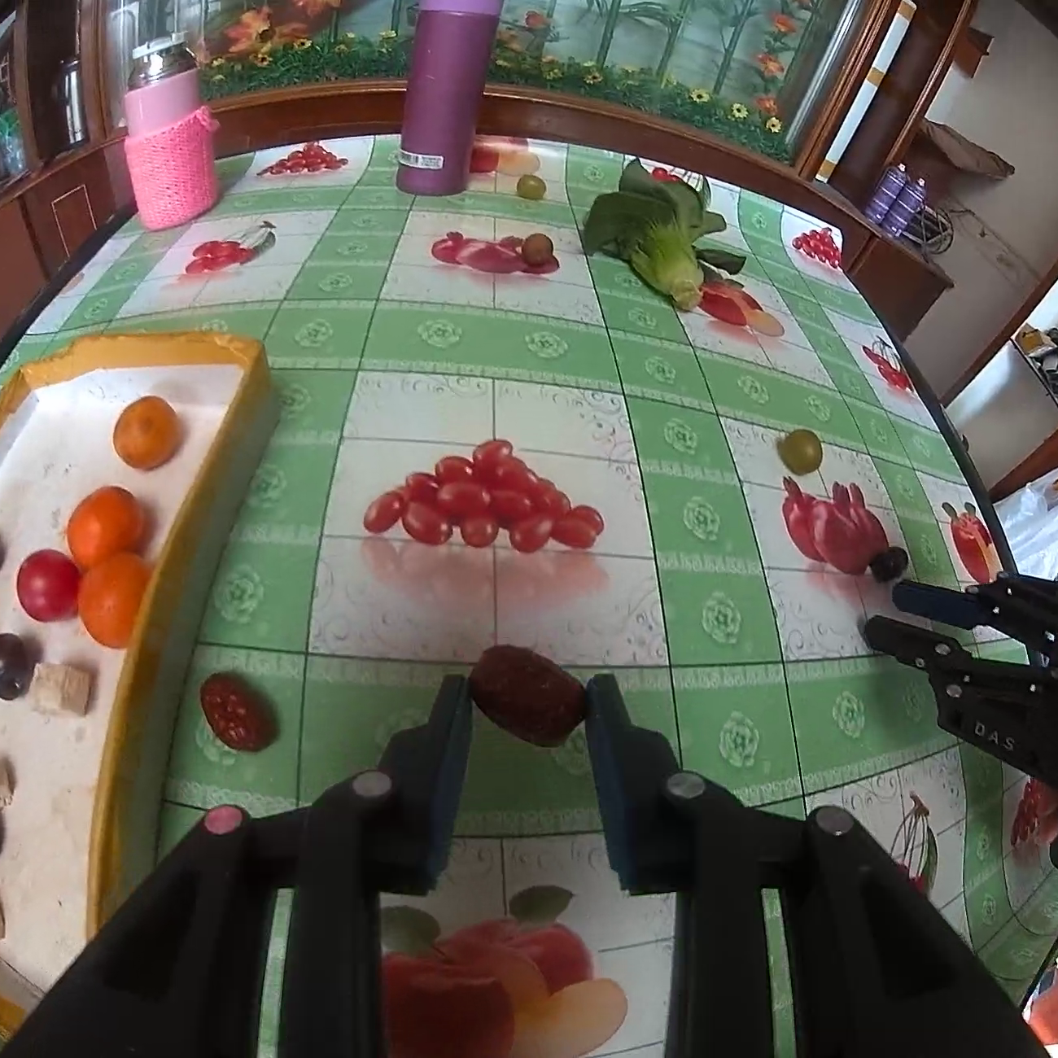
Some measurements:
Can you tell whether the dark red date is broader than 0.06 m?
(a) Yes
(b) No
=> (b)
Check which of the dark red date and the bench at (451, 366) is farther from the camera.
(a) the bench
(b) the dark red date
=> (a)
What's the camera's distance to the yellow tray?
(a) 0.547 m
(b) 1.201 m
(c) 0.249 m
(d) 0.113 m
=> (d)
